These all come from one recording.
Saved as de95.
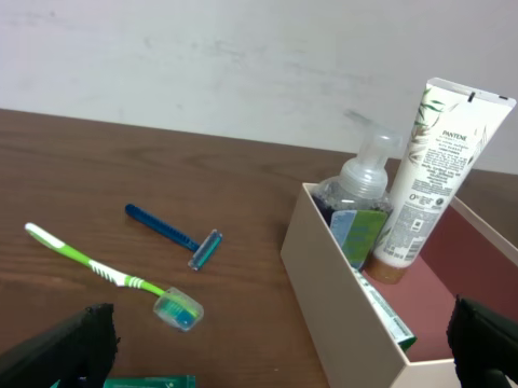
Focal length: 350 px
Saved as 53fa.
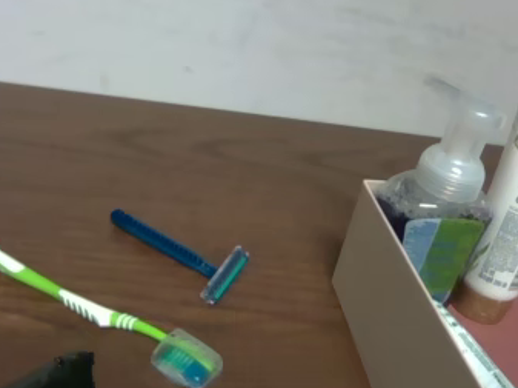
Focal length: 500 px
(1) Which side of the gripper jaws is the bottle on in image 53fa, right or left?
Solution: right
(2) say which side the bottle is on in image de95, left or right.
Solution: right
